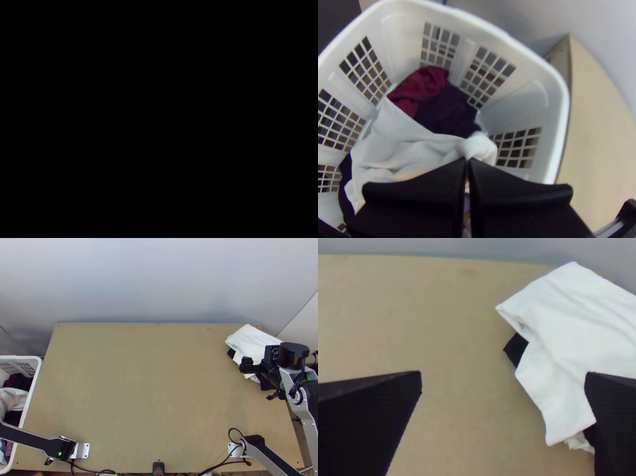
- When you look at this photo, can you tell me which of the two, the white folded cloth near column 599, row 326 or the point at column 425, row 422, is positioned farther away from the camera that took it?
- The point at column 425, row 422
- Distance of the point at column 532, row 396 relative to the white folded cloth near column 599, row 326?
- About 0.126 m
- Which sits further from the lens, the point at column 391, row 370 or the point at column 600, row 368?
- The point at column 391, row 370
